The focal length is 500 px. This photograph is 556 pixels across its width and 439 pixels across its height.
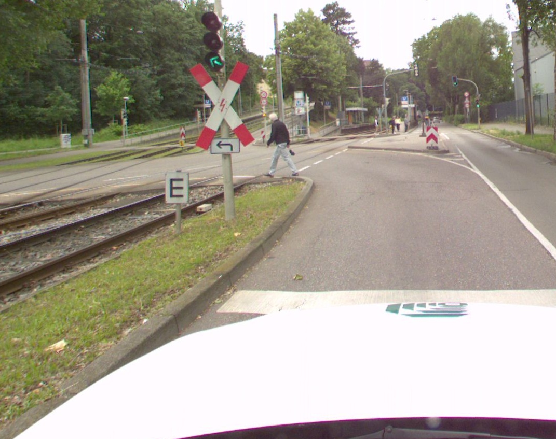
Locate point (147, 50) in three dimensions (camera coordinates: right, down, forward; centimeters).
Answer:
(-1603, -2134, 6831)

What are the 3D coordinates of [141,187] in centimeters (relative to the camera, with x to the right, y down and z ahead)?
(-337, -92, 1492)

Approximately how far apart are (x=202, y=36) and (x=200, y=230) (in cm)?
7260

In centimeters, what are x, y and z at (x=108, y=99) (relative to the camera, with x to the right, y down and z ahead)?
(-1685, -1264, 5801)

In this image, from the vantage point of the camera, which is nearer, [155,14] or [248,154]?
[248,154]

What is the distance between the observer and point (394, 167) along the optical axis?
1522 centimetres

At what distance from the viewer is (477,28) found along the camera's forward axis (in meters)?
64.6

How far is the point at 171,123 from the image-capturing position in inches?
2711

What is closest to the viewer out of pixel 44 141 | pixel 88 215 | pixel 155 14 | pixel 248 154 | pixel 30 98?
pixel 88 215

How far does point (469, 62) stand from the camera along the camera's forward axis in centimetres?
6043

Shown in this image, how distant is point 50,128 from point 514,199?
195ft

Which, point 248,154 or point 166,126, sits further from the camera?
point 166,126

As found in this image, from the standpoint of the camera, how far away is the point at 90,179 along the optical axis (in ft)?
64.5

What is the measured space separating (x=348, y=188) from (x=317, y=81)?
49.5 m

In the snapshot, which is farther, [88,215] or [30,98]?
[30,98]

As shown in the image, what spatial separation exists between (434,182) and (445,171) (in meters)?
2.15

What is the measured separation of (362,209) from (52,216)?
6980 mm

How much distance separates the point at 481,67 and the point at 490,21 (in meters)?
10.3

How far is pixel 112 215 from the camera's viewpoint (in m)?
11.0

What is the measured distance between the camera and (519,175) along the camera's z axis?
462 inches

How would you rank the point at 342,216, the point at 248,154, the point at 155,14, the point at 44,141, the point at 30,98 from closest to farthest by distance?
the point at 342,216
the point at 248,154
the point at 44,141
the point at 30,98
the point at 155,14

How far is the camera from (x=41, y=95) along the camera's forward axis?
58.8 meters

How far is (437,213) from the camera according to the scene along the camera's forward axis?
300 inches
